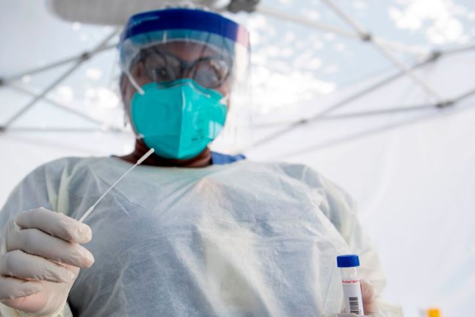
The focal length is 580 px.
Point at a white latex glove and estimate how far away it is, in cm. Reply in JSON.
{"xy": [39, 262], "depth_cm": 56.4}
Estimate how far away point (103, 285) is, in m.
0.686
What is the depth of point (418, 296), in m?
1.804
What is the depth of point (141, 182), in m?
0.746
